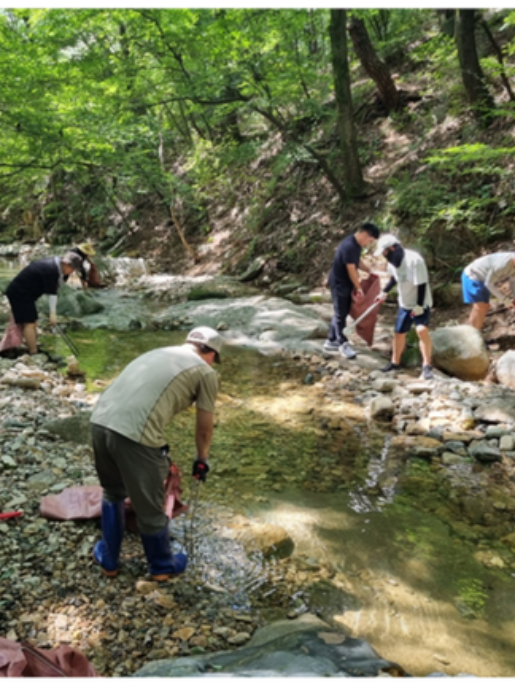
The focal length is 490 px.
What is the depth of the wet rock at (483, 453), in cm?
473.8
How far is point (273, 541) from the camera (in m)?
3.55
